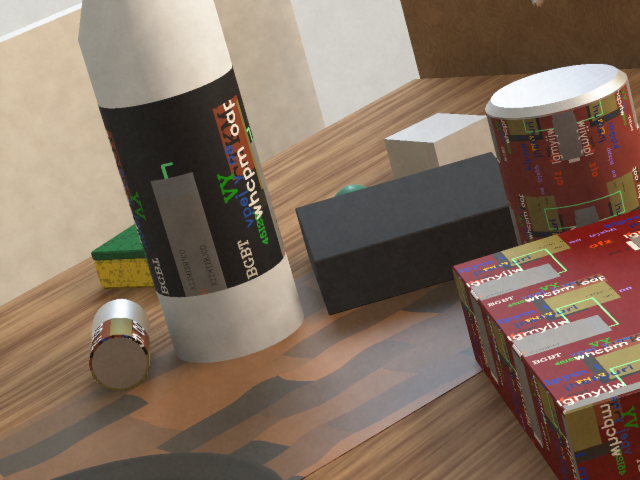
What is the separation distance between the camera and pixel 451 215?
1030mm

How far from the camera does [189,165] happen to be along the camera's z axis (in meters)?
0.97

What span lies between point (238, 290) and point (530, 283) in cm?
20.5

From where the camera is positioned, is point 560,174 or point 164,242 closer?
point 560,174

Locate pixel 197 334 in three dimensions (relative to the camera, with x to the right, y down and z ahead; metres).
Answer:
(-0.067, 0.052, 1.005)

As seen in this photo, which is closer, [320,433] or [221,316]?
[320,433]

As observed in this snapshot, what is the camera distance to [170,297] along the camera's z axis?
100.5cm

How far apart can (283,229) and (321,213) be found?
112 mm

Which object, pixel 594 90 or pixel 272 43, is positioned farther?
pixel 272 43

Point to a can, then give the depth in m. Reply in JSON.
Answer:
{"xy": [566, 148], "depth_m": 0.908}

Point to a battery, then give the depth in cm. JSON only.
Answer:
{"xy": [120, 345], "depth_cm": 99.4}

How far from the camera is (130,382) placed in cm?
100.0

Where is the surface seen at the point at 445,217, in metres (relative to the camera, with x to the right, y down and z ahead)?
(0.071, -0.013, 1.030)

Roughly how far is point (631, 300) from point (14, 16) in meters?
3.13

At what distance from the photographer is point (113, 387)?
3.282ft

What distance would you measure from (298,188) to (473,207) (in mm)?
278

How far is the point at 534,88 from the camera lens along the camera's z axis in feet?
3.08

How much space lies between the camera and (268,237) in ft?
3.29

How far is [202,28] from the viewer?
3.161 ft
